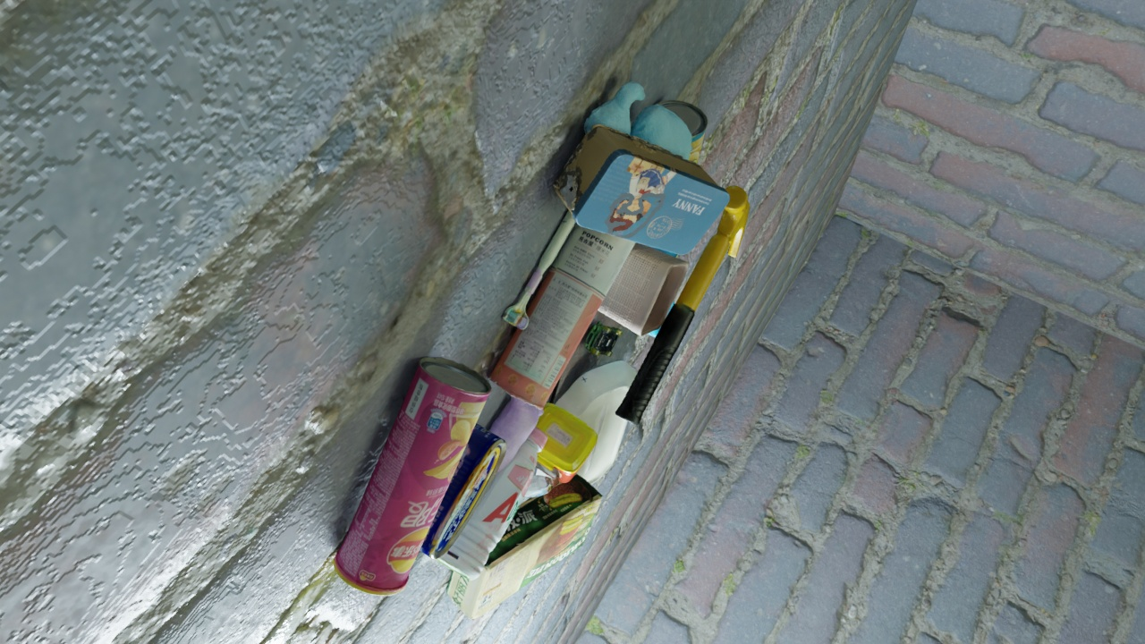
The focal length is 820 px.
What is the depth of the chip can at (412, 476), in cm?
74.2
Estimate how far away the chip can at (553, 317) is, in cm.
88.7
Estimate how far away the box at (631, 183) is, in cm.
82.3
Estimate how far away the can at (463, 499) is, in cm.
88.5
